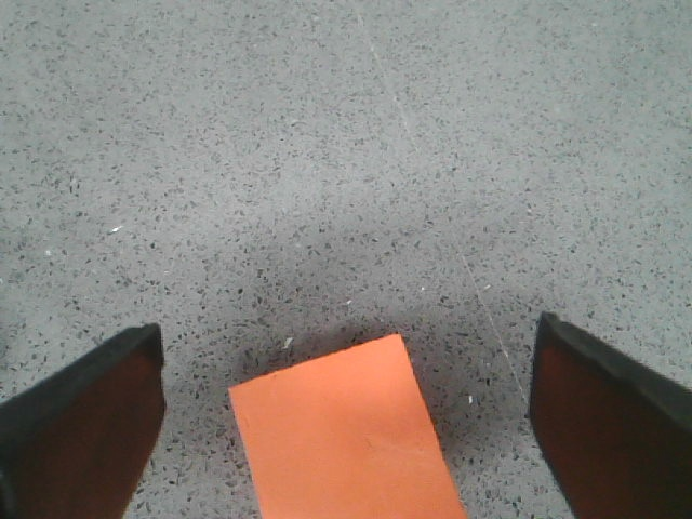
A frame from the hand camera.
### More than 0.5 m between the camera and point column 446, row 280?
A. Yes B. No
B.

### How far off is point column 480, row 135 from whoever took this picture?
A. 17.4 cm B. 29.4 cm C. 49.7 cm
B.

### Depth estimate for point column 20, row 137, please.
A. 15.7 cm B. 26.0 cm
B.

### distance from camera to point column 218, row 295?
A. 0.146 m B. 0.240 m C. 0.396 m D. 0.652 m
B.

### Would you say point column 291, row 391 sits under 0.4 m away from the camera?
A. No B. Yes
B.

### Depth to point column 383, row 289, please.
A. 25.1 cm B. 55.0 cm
A.

